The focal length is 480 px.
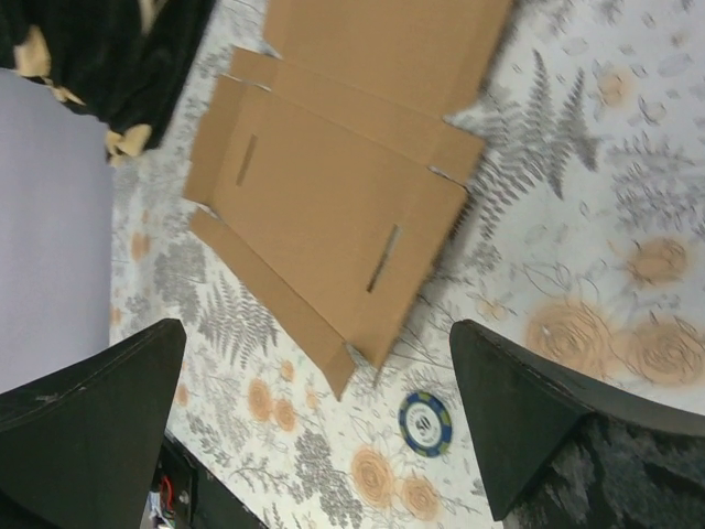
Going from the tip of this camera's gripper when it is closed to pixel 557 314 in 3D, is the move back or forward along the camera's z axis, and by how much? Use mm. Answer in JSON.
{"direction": "forward", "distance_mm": 95}

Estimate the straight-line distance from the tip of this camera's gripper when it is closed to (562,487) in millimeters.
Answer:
82

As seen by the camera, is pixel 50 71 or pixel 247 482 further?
pixel 50 71

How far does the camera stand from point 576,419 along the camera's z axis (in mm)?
79

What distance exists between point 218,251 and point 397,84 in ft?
0.77

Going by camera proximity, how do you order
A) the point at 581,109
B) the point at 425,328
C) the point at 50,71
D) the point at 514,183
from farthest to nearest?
the point at 50,71 → the point at 425,328 → the point at 514,183 → the point at 581,109

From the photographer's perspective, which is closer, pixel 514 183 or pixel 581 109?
pixel 581 109

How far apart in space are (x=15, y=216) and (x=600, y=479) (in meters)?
0.85

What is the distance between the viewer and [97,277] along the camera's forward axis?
789 mm

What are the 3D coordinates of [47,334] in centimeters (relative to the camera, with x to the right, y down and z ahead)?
(-50.7, 11.6, 75.2)

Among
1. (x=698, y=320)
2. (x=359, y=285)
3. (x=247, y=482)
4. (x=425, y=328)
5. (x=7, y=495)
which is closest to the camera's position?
(x=7, y=495)

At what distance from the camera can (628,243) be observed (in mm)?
221

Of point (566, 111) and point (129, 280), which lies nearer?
point (566, 111)

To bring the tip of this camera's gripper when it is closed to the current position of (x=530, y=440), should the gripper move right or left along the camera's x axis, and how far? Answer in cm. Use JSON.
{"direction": "right", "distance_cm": 4.7}

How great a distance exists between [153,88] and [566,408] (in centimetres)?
59.4

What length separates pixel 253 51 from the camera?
1.454 feet

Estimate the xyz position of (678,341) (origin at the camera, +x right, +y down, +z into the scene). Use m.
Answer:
(0.136, 0.032, 0.208)

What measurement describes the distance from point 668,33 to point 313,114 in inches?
9.34

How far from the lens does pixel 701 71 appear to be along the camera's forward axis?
0.20 m

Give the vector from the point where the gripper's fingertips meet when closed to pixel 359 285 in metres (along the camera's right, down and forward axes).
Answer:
(0.016, -0.005, 0.187)

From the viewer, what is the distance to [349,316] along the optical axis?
0.34 meters

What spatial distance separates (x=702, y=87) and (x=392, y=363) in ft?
0.71

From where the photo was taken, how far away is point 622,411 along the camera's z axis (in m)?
0.08

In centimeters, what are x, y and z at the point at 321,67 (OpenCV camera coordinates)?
(-2.5, -15.4, 37.4)

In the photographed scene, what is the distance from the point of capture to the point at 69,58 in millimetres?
520

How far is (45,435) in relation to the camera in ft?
0.24

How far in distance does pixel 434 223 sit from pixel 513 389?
0.20 m
